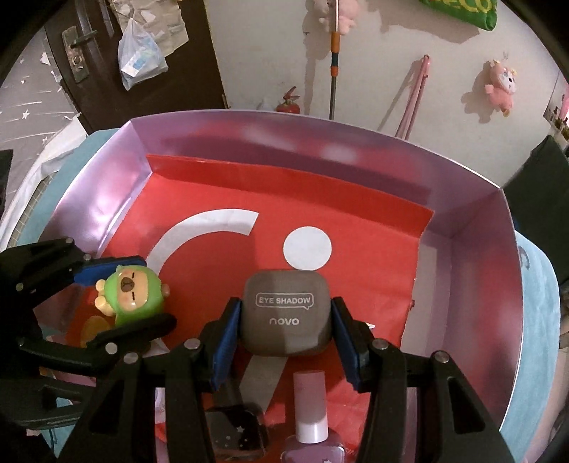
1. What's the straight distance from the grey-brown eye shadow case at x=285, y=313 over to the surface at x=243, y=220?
80 millimeters
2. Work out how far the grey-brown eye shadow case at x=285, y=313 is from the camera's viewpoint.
107 millimeters
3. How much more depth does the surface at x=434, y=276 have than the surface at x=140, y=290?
23 millimeters
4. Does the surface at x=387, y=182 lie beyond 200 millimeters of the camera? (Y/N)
N
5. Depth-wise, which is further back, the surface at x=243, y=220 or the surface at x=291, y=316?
The surface at x=243, y=220
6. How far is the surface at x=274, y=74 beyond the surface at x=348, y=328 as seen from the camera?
789 millimeters
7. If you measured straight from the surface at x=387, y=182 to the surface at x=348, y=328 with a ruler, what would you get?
94 millimeters
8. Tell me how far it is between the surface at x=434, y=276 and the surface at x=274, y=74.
1195 millimeters
